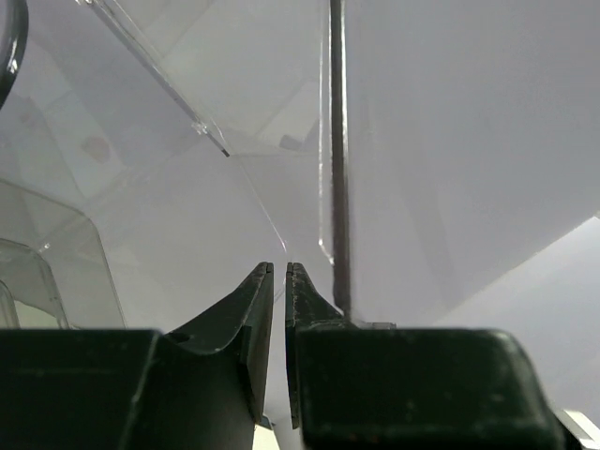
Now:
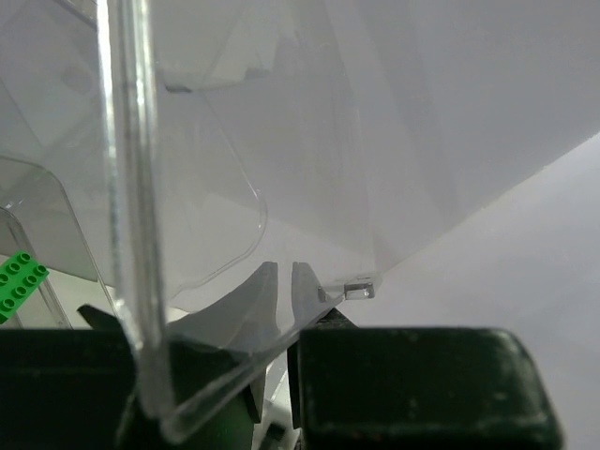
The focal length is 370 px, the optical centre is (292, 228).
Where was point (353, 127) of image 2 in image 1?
[361, 204]
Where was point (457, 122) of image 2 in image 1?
[453, 205]
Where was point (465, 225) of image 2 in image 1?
[464, 307]
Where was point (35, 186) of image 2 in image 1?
[71, 232]
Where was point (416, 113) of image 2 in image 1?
[417, 195]
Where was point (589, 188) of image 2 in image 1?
[580, 275]
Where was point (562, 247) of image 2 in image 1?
[562, 331]
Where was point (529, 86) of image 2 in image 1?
[515, 177]
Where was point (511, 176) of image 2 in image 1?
[505, 260]
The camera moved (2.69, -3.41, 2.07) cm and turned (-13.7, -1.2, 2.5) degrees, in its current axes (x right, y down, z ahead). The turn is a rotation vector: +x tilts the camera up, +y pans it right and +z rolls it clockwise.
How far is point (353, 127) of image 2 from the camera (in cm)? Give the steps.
In image 1: (361, 204)
Lens distortion: small
Without the rotation = (361, 204) rotated by (13.7, 1.2, -2.5) degrees = (369, 108)
Disparity in y = 108 - 127 = -19 px
Pixels from centre = 108 - 228 = -120 px
Depth = (focal length * move down - pixels from centre * move ahead) / disparity = (370 * (-3.41) - (-120) * 2.07) / (-19) = (-1261.7 - (-248.4)) / (-19) = -1013.3 / (-19) = 53.3 cm
